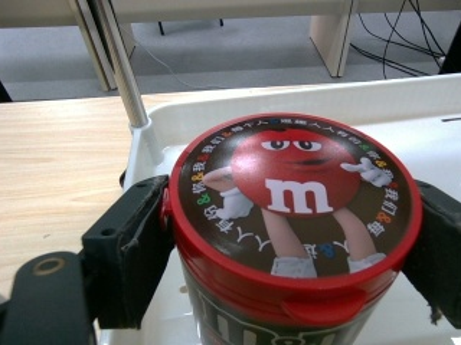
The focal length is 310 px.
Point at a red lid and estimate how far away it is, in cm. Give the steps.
Pixel: (294, 196)
Endpoints: (172, 177), (404, 254)
Apparent size = sqrt((404 - 172)^2 + (254 - 177)^2) = 244 px
True size ≈ 5.6 cm
Distance from the camera = focal length * true size / apparent size = 310 * 5.6 / 244 = 7.1 cm
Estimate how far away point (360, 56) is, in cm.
181.6
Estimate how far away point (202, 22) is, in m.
2.139
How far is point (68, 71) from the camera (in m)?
1.666
